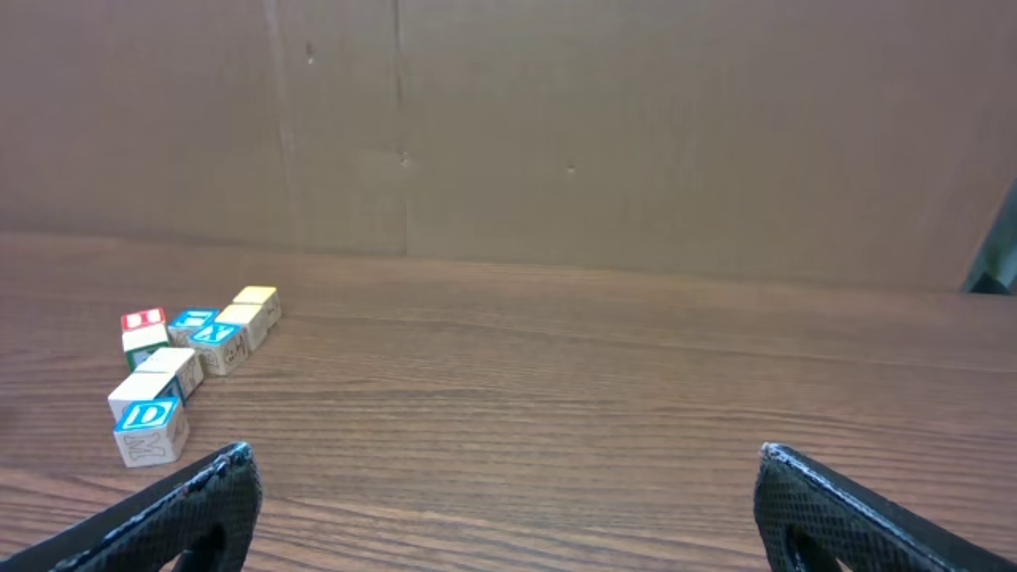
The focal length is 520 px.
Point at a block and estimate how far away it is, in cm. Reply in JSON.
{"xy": [150, 429], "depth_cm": 31.7}
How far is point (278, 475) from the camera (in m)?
0.33
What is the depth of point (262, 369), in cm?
42.5
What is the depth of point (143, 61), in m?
0.58
